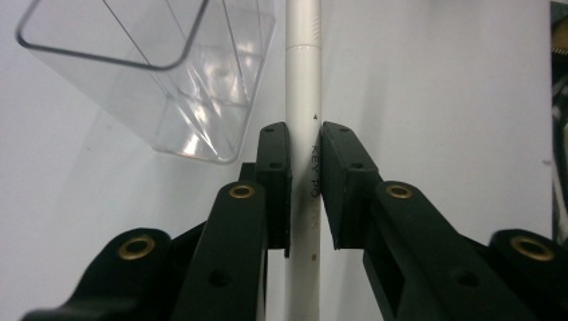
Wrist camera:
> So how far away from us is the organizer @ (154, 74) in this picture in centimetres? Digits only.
9.7
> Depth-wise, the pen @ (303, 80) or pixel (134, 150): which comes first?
pen @ (303, 80)
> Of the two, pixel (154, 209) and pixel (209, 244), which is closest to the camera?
pixel (209, 244)
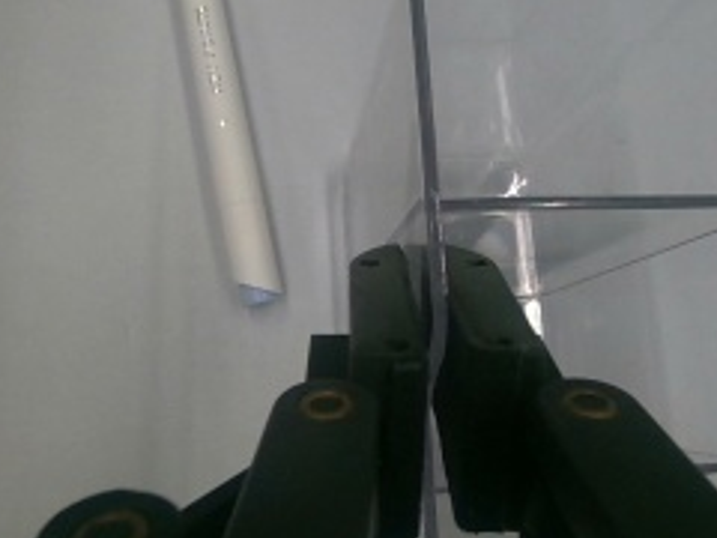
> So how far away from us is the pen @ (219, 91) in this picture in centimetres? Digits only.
18.3
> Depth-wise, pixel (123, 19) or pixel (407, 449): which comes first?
pixel (407, 449)
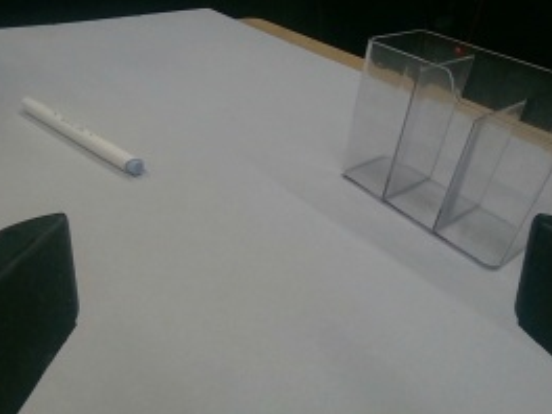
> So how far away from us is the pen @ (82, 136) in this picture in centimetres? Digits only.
32.5
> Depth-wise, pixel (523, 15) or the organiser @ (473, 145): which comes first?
organiser @ (473, 145)
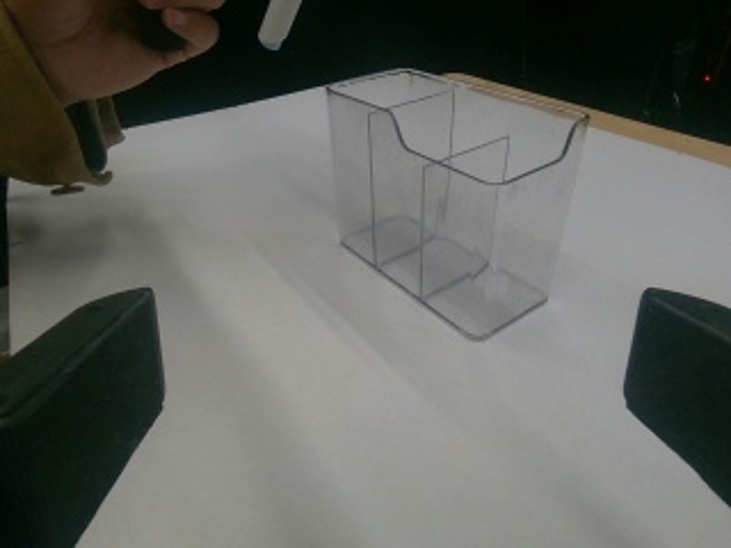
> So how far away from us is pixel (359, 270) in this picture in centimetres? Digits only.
30.6
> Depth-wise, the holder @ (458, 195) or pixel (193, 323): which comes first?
holder @ (458, 195)
